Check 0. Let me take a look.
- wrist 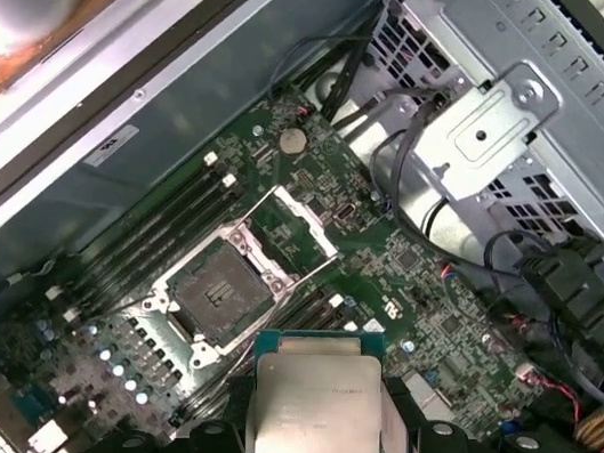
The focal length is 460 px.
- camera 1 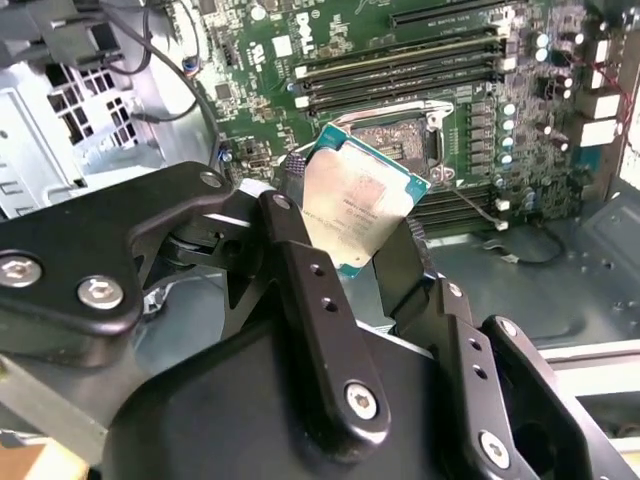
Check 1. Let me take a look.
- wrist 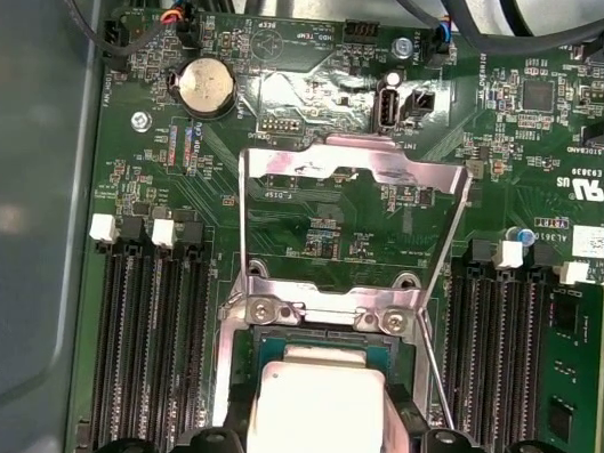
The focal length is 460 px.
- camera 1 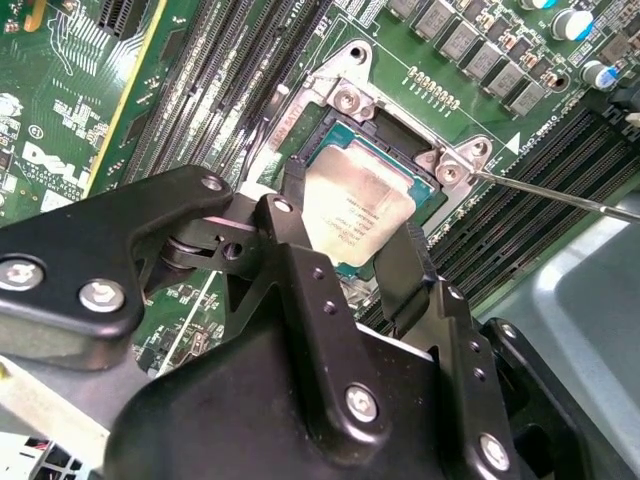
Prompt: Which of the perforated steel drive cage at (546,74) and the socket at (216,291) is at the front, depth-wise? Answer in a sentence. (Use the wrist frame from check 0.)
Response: Out of the perforated steel drive cage at (546,74) and the socket at (216,291), closest to the camera is the perforated steel drive cage.

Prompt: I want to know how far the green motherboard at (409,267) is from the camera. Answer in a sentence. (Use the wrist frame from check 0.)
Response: The green motherboard at (409,267) has a depth from the camera of 342 mm.

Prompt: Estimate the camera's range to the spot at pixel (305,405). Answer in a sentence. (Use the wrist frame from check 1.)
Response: The distance between the lens and the spot at pixel (305,405) is 146 mm.

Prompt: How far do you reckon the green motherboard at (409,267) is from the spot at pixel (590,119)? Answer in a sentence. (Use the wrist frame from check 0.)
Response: The straight-line distance between the green motherboard at (409,267) and the spot at pixel (590,119) is 150 mm.

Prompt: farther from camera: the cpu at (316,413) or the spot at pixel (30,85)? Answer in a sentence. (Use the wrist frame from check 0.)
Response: Of the cpu at (316,413) and the spot at pixel (30,85), the one farther from the camera is the spot at pixel (30,85).

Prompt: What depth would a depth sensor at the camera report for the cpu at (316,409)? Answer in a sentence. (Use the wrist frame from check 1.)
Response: In camera coordinates, the cpu at (316,409) has a depth of 145 mm.

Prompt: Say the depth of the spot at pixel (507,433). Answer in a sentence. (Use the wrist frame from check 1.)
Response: In camera coordinates, the spot at pixel (507,433) has a depth of 161 mm.

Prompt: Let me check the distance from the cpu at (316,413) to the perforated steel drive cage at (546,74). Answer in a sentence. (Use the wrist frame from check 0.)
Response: Taking depth into account, the cpu at (316,413) and the perforated steel drive cage at (546,74) are 231 mm apart.

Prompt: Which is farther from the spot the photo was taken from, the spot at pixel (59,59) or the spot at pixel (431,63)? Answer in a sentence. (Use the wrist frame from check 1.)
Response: Seen from the camera, of the spot at pixel (59,59) and the spot at pixel (431,63) the further one is the spot at pixel (431,63).

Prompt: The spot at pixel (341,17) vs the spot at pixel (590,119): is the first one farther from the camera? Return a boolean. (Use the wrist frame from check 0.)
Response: True

